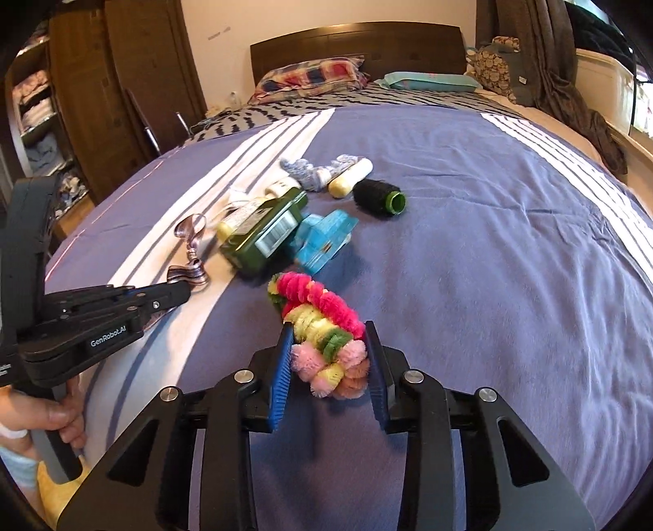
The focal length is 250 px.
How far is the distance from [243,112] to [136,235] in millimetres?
1184

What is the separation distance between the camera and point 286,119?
0.68m

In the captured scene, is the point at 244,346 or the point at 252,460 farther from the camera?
the point at 244,346

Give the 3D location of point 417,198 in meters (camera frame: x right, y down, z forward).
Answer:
(0.086, -0.068, 0.222)

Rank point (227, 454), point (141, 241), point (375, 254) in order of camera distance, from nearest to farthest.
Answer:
point (227, 454) < point (375, 254) < point (141, 241)

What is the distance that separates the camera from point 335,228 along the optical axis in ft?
0.49

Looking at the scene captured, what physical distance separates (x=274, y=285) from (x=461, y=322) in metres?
0.10

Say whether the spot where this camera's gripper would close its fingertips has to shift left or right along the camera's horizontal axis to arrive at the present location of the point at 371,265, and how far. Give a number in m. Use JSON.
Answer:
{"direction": "right", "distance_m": 0.029}

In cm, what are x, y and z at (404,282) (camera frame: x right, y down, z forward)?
(4.8, 0.8, 15.1)

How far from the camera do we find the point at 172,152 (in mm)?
746

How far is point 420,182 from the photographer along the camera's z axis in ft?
0.81

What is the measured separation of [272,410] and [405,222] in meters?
0.17

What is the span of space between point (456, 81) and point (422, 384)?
4.946 ft

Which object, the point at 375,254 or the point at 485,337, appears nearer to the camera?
the point at 485,337

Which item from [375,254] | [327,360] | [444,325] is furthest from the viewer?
[375,254]

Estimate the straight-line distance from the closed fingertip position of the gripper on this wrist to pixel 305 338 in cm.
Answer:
2.2

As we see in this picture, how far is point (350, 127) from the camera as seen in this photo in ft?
1.50

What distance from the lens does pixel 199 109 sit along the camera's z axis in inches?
62.59

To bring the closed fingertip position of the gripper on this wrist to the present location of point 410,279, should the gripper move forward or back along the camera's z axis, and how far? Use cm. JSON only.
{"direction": "forward", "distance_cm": 2.3}

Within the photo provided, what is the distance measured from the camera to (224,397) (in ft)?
0.21

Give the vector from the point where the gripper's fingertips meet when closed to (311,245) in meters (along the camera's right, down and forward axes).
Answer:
(-0.010, -0.051, 0.017)

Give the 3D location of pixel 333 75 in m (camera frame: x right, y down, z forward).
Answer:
(0.038, -1.031, 1.054)

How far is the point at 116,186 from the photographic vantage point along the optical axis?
106.3 cm

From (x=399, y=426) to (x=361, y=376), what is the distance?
0.114 feet

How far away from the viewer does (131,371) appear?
0.13 m

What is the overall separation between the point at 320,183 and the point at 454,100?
95.0 cm

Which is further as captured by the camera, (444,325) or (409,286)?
(409,286)
